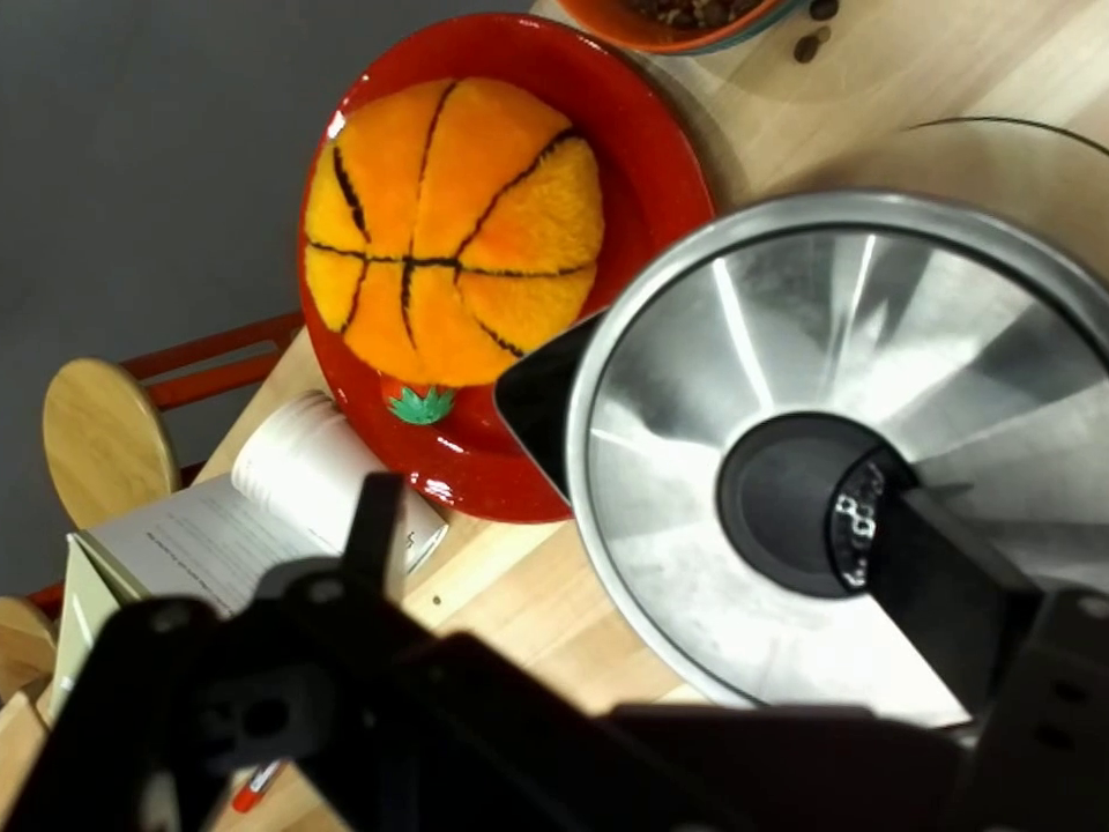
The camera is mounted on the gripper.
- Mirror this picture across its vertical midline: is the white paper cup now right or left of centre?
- Right
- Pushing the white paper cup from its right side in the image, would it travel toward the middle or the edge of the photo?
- The edge
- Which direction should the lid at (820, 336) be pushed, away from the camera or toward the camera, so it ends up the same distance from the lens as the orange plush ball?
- Away from the camera
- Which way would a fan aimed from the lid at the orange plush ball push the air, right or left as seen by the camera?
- Left
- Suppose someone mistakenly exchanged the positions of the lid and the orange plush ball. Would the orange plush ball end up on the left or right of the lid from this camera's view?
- Right
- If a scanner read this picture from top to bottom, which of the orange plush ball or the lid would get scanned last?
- The lid
